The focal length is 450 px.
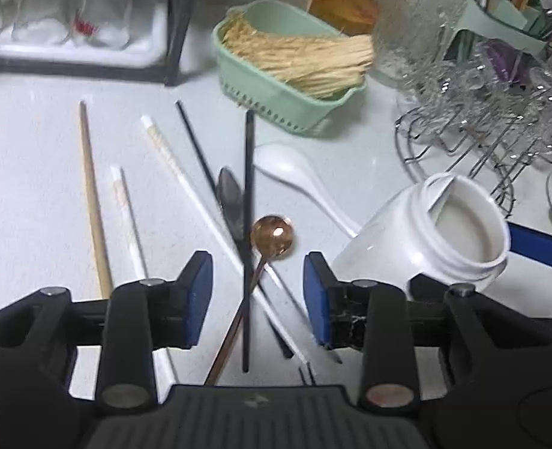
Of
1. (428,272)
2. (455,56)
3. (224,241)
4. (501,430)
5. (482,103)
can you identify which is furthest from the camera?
(455,56)

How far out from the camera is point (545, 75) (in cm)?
44.9

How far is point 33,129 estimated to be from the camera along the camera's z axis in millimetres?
348

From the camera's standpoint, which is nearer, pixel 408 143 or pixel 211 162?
pixel 211 162

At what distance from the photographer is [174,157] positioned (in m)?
0.380

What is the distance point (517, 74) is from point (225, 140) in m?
0.330

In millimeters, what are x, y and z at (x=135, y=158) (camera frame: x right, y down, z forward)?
(-120, -55, 370)

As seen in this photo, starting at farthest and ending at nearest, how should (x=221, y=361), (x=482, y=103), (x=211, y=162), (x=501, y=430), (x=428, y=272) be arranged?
(x=482, y=103) > (x=211, y=162) > (x=221, y=361) > (x=428, y=272) > (x=501, y=430)

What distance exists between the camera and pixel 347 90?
1.389ft

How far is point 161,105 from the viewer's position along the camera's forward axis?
413mm

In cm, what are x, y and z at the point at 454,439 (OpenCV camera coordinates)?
(2.5, 3.1, 5.5)

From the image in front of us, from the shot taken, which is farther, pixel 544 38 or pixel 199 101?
pixel 544 38

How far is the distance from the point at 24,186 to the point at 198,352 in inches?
7.32

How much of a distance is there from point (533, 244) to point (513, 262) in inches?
7.92

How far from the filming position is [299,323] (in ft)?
1.107

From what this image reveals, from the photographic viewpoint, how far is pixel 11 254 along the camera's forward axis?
0.935ft

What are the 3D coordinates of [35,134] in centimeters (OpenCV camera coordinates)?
(-20.8, -7.2, 34.5)

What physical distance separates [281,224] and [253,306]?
0.221 feet

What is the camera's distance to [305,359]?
32.1 centimetres

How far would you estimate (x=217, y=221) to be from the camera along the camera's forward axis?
36.3 cm

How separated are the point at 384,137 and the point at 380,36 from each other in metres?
0.134

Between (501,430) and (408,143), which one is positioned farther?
(408,143)

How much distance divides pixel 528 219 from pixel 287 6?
399 millimetres
